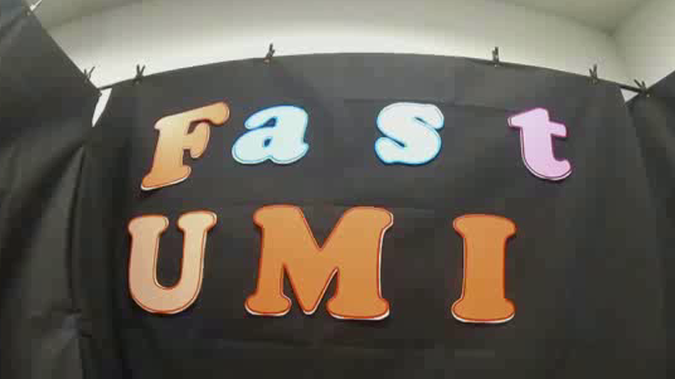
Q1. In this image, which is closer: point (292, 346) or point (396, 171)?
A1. point (292, 346)

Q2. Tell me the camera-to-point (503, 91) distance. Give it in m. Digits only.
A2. 1.37

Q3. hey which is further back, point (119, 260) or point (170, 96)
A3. point (170, 96)

